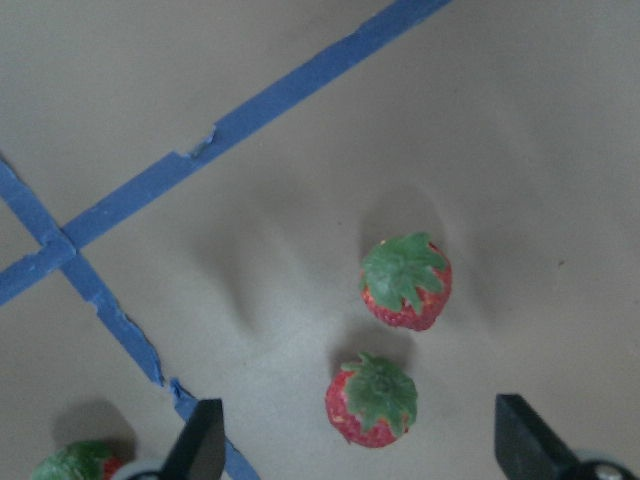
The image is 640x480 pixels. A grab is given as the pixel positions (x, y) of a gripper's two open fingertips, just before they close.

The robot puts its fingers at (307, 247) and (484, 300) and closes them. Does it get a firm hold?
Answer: Yes

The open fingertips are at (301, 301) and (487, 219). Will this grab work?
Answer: Yes

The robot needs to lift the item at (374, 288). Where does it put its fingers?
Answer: [[339, 317], [457, 225]]

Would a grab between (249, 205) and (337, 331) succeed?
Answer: No

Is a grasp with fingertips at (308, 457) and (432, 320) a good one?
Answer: No

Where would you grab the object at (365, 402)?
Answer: [[296, 406], [437, 365]]

